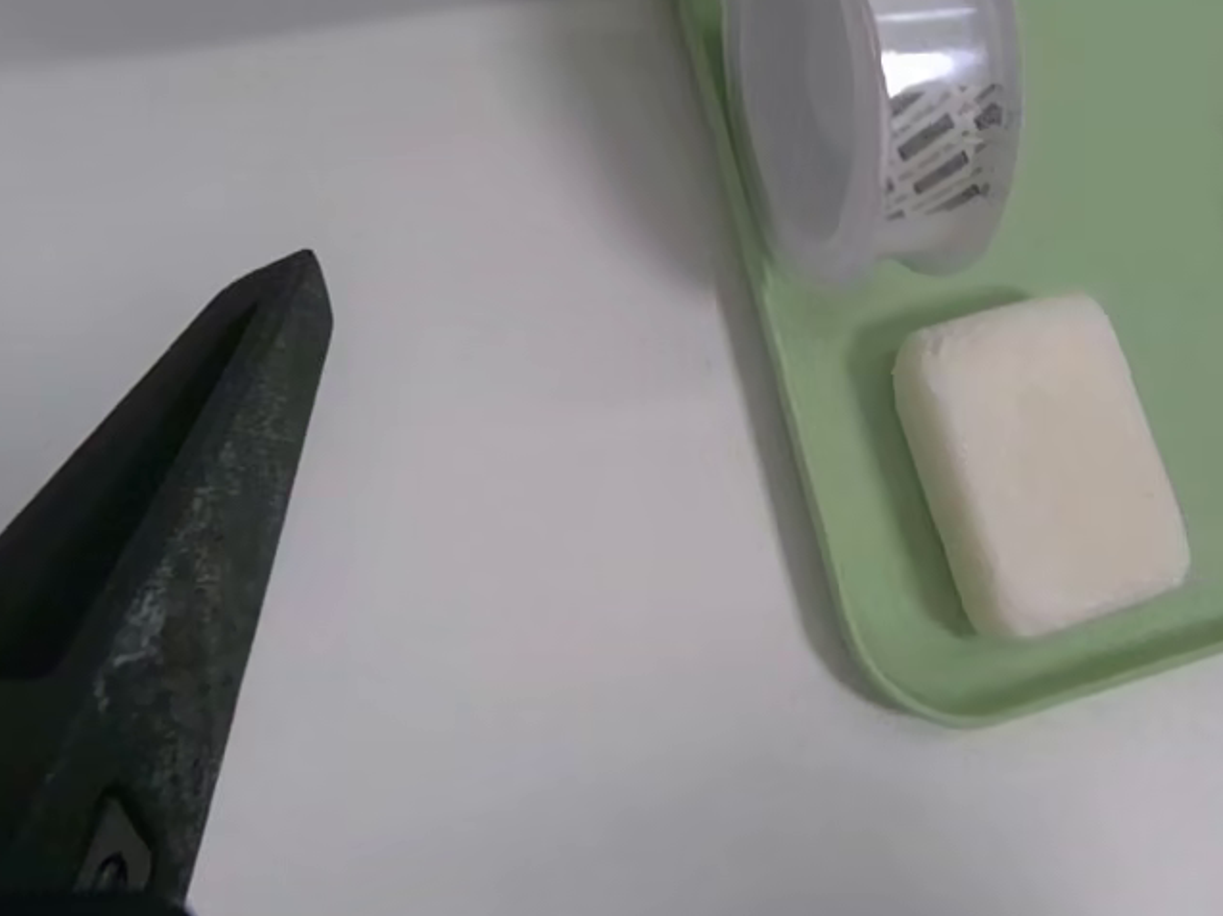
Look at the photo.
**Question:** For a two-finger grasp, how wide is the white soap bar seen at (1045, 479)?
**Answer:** Approximately 6.3 centimeters.

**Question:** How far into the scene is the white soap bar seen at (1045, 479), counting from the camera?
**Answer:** Approximately 32.2 centimeters.

